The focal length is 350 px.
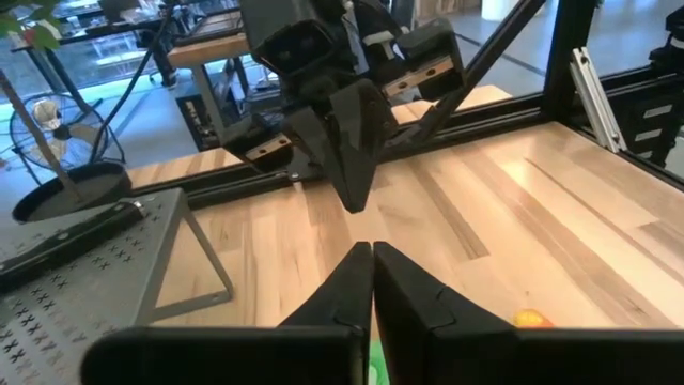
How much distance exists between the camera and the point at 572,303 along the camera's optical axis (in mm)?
294

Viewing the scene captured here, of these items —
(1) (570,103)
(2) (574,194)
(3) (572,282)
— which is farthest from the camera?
(1) (570,103)

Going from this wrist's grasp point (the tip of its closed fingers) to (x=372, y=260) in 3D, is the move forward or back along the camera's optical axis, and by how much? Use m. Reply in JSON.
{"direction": "back", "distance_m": 0.020}

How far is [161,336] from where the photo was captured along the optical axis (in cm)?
3.4

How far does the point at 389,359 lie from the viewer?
0.271 ft

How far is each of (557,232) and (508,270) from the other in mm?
77

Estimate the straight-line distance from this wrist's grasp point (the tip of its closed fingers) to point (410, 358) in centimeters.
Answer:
4.4

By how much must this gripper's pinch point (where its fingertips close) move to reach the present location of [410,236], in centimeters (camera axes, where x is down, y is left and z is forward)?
(2.7, -6.5, 28.1)

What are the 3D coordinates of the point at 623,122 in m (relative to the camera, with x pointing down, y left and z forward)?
(-0.118, -0.448, 0.549)

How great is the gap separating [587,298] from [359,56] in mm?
278

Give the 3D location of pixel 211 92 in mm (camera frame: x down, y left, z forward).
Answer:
(-507, 652, 1690)

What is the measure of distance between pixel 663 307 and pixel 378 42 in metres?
0.309

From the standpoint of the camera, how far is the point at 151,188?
0.530 m

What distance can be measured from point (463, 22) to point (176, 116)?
10.911 ft

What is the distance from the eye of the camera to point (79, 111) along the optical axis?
2731 millimetres

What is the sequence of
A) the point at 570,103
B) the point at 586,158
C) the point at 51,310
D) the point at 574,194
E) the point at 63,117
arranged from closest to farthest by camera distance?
the point at 51,310 < the point at 574,194 < the point at 586,158 < the point at 570,103 < the point at 63,117

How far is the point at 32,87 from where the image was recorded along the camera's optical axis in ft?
12.015

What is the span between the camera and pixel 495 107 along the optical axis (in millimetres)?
556

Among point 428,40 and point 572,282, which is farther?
point 572,282

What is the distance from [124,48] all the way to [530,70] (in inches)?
145.06

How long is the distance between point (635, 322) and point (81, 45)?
4.407m

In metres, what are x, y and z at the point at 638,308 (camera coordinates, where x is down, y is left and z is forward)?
(0.092, -0.242, 0.281)

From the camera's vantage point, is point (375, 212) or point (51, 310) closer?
point (51, 310)

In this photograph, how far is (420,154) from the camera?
523 millimetres

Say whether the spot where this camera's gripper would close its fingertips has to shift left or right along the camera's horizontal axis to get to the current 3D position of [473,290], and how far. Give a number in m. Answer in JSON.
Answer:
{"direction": "right", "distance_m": 0.111}

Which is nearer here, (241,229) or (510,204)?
(510,204)

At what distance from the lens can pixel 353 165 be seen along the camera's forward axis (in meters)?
0.221
